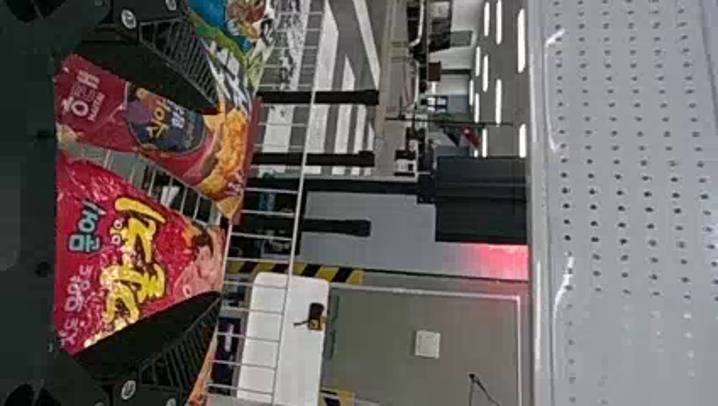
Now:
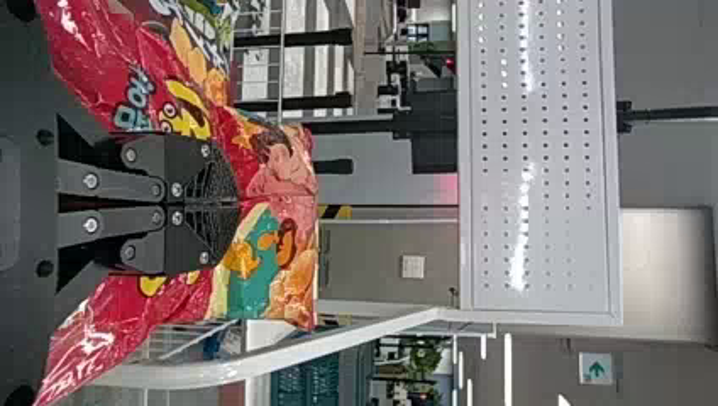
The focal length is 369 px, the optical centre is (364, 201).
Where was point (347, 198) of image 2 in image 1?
[362, 262]
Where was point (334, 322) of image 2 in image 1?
[335, 400]
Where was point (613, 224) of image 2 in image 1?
out of view
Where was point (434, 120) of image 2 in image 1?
[464, 188]
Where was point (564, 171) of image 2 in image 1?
[684, 265]
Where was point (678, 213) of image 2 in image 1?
out of view
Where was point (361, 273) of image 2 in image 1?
[370, 346]
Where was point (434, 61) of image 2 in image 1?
[453, 130]
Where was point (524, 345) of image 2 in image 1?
out of view
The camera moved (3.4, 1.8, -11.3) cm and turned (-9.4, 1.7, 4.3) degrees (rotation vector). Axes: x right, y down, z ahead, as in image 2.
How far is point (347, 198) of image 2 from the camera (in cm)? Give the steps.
In image 1: (362, 262)
Lens distortion: small
Without the rotation = (362, 262) rotated by (9.4, -1.7, -4.3) degrees = (353, 201)
Parallax in x = 353 − 347 = 6 px, too small to triangulate
Estimated depth ≈ 215.5 cm
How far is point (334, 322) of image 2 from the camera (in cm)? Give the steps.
In image 1: (335, 400)
Lens distortion: small
Without the rotation = (335, 400) rotated by (9.4, -1.7, -4.3) degrees = (338, 330)
Parallax in y = 330 − 322 = 8 px, too small to triangulate
Estimated depth ≈ 206.1 cm
